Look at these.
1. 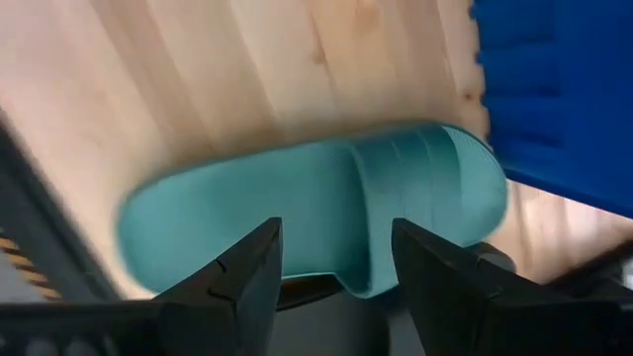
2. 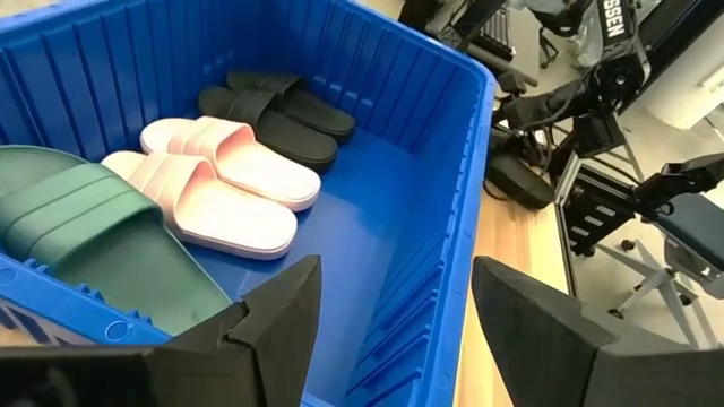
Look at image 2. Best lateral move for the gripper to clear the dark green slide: right.
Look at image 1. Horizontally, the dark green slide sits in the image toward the right.
